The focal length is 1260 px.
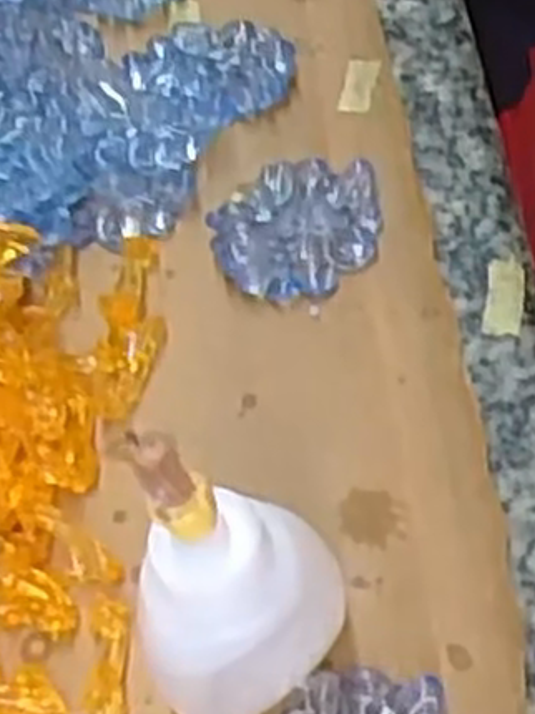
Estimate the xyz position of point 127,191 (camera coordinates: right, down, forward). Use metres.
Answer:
(-0.031, -0.036, 0.278)

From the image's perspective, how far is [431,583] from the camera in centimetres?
23.9

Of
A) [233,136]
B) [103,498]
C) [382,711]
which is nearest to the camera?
[382,711]

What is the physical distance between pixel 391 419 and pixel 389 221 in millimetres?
46

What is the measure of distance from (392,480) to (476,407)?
0.078 ft

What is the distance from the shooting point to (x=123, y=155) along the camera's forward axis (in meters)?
0.28

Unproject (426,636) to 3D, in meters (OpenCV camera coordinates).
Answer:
(0.029, 0.051, 0.235)

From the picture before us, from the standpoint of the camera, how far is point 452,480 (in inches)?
9.79

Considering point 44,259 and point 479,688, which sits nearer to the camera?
point 479,688

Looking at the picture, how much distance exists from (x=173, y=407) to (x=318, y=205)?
55 millimetres

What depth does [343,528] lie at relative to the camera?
246 millimetres

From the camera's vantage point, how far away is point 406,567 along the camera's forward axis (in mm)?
241

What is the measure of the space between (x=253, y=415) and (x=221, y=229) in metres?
0.04

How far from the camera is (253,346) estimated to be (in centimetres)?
26.5

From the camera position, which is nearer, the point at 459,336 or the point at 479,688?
the point at 479,688

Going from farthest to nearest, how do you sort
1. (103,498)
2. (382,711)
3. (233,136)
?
1. (233,136)
2. (103,498)
3. (382,711)

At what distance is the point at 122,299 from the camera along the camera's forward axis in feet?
0.88

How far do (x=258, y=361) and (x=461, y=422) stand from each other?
0.144ft

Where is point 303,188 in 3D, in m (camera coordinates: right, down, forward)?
(0.008, -0.037, 0.277)

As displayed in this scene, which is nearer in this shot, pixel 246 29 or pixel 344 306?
pixel 344 306

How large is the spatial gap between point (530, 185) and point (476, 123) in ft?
2.20

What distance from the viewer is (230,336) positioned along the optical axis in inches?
10.52

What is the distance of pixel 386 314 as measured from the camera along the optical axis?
26.5cm
